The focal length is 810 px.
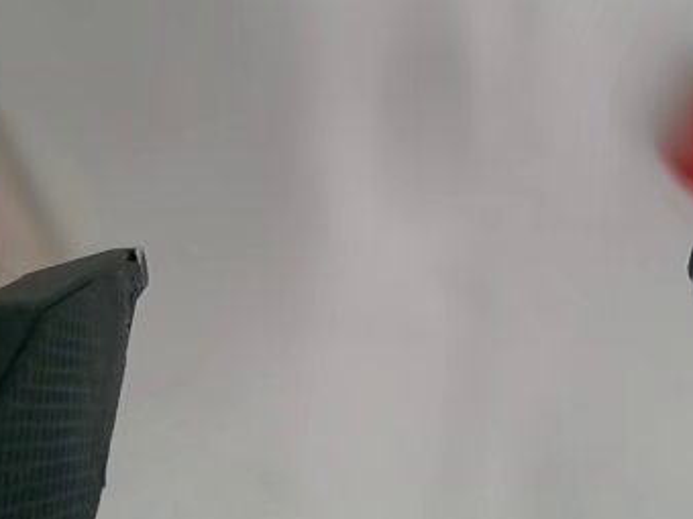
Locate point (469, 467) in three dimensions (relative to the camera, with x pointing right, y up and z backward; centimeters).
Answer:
(2.5, -4.2, -16.6)

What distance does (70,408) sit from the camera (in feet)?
0.27

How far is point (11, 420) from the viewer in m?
0.07

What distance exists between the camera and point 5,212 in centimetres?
17.1

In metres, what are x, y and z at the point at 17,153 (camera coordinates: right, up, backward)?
(-0.069, 0.022, -0.172)

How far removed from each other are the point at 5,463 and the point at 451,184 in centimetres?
13.1

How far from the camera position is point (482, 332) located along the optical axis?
6.86 inches

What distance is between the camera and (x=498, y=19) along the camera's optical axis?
0.19 m

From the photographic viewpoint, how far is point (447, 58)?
0.617 feet

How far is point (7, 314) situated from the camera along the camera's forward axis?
0.248 ft

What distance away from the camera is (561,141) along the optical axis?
185 millimetres

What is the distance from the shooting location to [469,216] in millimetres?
181

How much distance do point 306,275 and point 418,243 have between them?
0.03 meters

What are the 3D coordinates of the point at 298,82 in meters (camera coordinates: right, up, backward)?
(-0.011, 0.041, -0.183)

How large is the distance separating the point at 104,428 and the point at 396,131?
0.357ft
